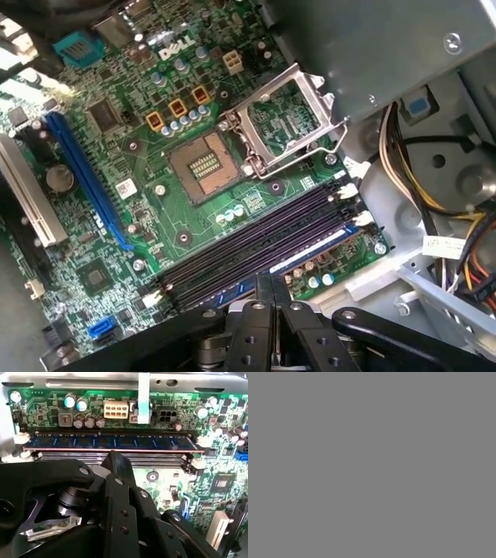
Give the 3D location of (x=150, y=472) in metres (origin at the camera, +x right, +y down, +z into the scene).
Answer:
(0.025, 0.008, 0.229)

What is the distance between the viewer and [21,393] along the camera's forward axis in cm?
18.1

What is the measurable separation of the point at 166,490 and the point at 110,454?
0.108 metres

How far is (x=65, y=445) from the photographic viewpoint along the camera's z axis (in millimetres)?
175

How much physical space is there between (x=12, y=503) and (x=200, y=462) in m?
0.170

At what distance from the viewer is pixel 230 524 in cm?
26.2

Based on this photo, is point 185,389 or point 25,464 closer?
point 25,464

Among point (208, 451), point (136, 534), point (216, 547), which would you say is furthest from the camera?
point (216, 547)

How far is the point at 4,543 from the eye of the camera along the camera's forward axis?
0.065m

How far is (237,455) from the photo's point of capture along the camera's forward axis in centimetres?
22.1

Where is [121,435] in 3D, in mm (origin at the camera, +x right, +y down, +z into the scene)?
(-3, -24, 194)

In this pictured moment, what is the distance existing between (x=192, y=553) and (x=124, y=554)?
1.84 inches

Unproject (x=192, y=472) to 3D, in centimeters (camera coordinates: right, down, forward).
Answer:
(6.0, 0.6, 21.3)

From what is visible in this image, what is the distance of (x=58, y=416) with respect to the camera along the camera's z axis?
0.185m

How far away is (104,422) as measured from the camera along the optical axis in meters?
0.186

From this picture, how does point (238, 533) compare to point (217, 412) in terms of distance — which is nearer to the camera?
point (217, 412)

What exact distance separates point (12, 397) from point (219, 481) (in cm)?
20.3

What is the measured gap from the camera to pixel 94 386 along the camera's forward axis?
0.191 metres

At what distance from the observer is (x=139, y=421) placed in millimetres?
179

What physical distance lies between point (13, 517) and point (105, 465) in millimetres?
87

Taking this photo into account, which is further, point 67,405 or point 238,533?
point 238,533

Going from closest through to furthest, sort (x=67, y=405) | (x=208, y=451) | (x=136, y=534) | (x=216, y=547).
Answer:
(x=136, y=534) → (x=67, y=405) → (x=208, y=451) → (x=216, y=547)
